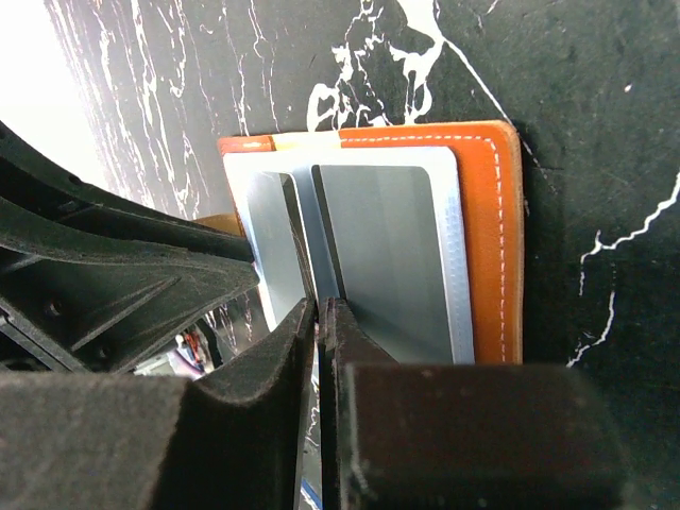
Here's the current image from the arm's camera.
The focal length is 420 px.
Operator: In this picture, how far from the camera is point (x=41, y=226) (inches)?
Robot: Estimated at 5.5 inches.
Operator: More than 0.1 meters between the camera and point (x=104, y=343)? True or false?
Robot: true
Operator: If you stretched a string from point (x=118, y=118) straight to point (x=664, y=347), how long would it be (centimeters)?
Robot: Roughly 43.5 centimeters.
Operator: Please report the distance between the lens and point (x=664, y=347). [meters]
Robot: It's about 0.076 meters away.
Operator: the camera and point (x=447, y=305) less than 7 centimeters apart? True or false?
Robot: false
